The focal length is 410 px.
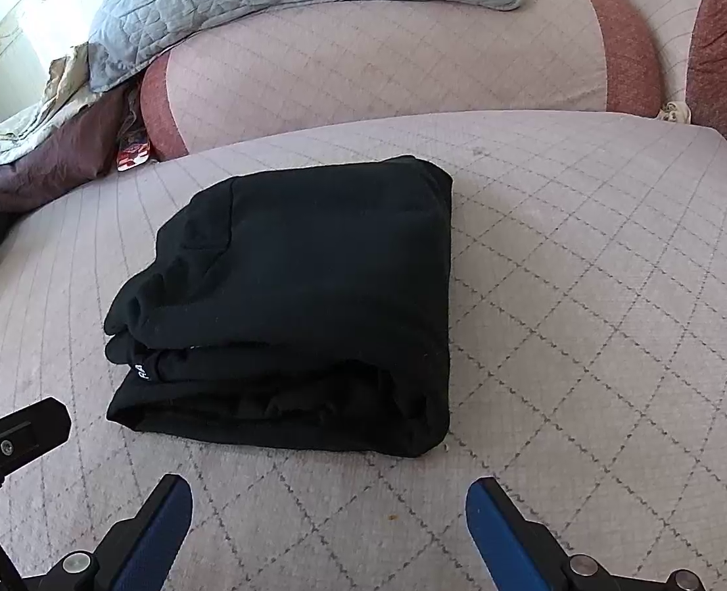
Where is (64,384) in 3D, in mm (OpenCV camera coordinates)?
(-218, 56, 233)

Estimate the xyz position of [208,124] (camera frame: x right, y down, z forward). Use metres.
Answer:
(-0.231, -0.277, 0.563)

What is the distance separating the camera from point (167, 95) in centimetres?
54.5

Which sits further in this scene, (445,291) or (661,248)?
(661,248)

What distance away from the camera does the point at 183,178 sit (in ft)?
1.538

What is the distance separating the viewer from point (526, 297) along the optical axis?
0.690ft

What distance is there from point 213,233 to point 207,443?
13.1cm

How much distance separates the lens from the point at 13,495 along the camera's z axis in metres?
0.162

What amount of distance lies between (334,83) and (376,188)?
0.363 meters

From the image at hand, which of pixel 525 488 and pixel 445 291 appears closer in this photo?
pixel 525 488

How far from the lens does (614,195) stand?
0.270 meters

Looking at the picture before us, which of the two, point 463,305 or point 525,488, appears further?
point 463,305

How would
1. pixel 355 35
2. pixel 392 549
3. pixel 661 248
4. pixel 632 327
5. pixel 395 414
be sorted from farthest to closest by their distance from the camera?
1. pixel 355 35
2. pixel 661 248
3. pixel 632 327
4. pixel 395 414
5. pixel 392 549

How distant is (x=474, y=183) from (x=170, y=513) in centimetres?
30.0

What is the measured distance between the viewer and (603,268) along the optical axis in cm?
21.6

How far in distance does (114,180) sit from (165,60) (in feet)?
0.733

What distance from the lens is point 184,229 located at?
0.821ft

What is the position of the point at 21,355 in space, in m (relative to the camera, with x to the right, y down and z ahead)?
(-0.318, 0.040, 0.277)

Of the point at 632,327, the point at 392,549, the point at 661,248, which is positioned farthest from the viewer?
the point at 661,248

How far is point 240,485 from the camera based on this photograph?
15.9cm

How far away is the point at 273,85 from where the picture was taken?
515 millimetres

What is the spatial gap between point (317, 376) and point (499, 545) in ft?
0.341
